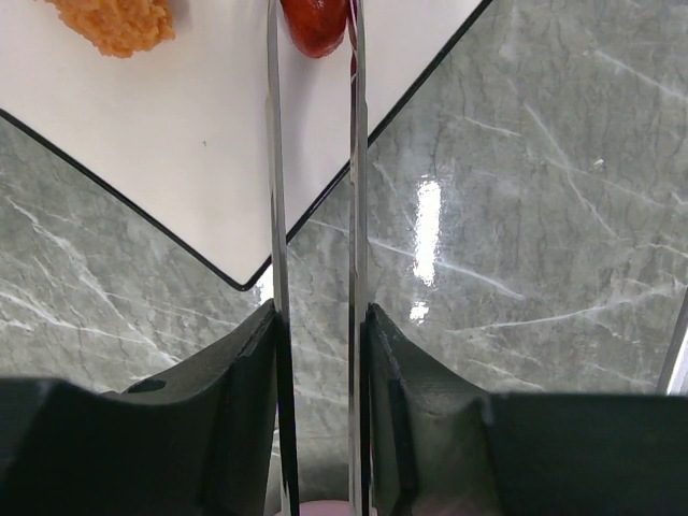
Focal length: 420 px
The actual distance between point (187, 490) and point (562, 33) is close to 236 mm.
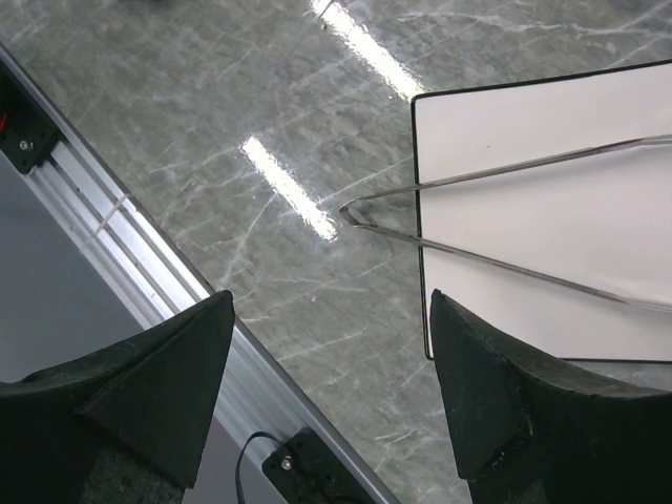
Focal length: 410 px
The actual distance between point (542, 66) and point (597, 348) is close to 222 mm.
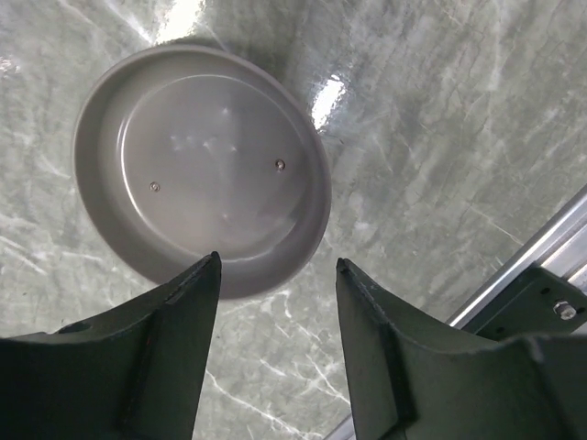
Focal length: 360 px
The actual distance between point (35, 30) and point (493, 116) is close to 211 mm.
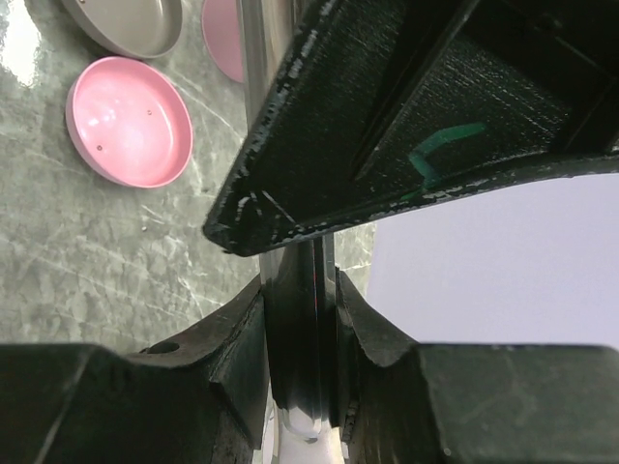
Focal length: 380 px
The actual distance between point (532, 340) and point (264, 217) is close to 597 mm.
